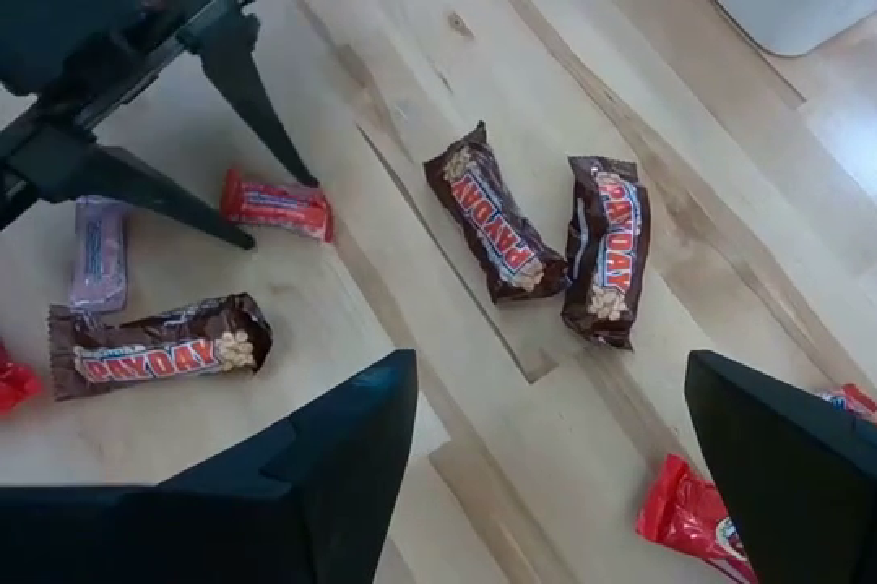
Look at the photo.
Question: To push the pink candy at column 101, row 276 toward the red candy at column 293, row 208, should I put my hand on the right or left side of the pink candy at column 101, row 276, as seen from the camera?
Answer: left

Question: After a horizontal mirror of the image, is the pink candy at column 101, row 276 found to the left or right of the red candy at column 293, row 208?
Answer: right

